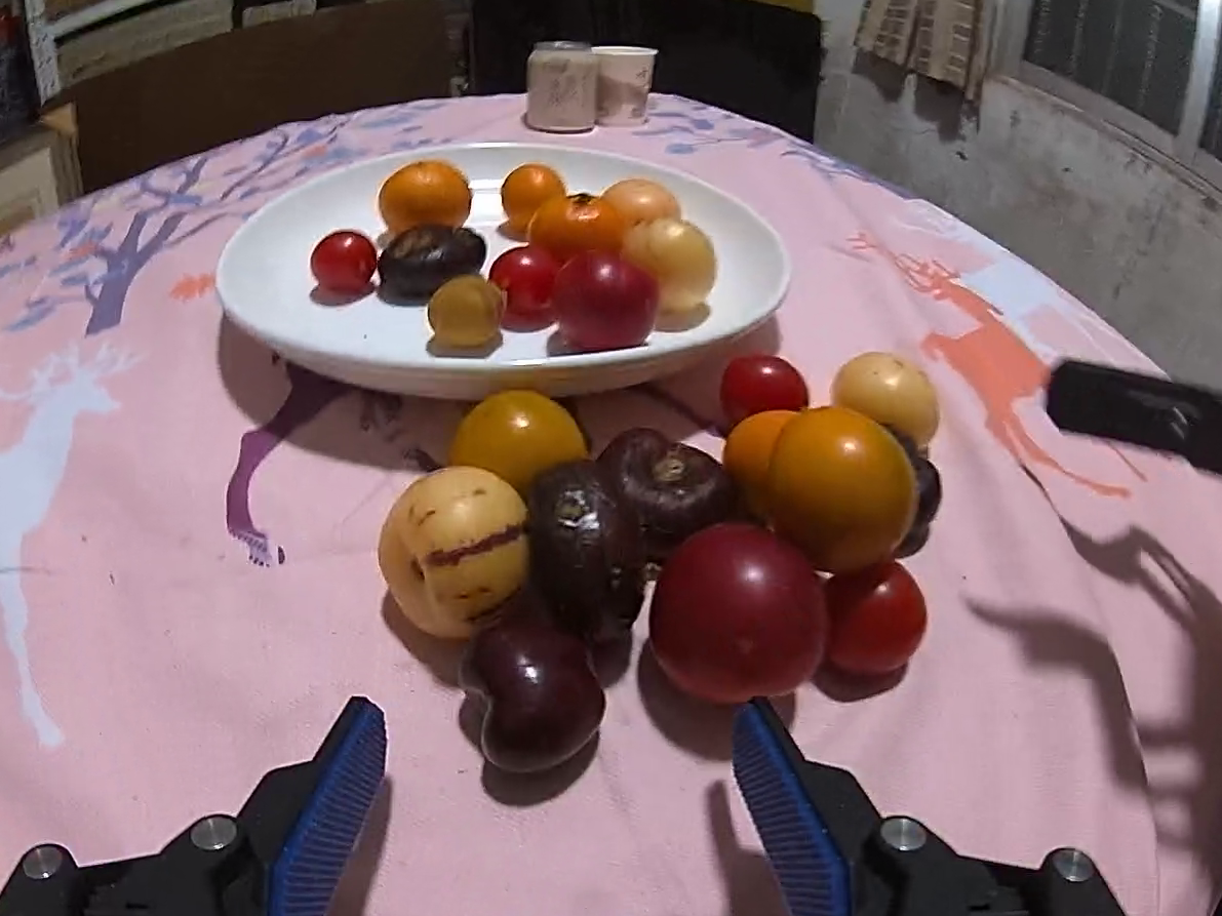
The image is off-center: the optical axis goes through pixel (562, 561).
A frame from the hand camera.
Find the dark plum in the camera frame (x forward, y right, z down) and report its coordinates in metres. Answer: 0.121, -0.005, 0.030
